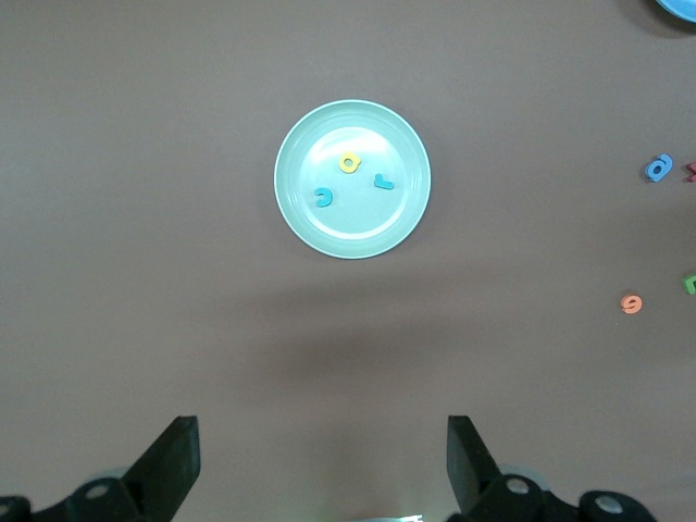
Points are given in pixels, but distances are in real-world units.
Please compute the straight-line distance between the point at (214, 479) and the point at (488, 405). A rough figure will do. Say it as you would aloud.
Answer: Forty-three centimetres.
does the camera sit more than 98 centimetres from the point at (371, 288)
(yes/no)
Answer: No.
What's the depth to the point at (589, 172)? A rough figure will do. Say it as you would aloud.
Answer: Fifty-five centimetres.
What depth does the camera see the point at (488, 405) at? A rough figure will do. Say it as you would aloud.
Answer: Sixty-one centimetres.
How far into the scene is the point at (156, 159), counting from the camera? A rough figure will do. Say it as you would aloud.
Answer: Fifty-five centimetres.
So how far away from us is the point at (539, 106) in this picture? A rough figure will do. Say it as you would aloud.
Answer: Fifty-four centimetres.
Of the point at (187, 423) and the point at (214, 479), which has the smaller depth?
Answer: The point at (187, 423).
